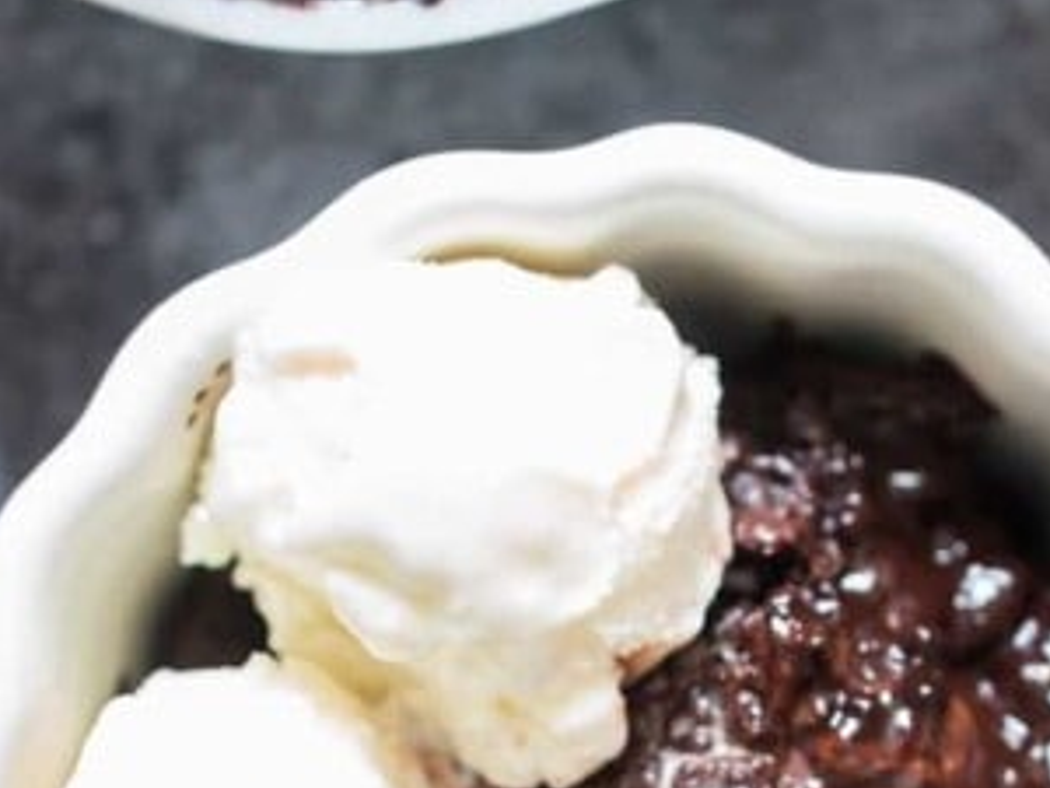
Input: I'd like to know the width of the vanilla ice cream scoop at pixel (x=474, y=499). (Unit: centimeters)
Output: A gripper closing on the vanilla ice cream scoop at pixel (x=474, y=499) needs an opening of about 4.8 cm.
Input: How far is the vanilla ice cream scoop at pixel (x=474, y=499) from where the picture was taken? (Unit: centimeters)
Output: The camera's distance to the vanilla ice cream scoop at pixel (x=474, y=499) comes out to 44.3 cm.
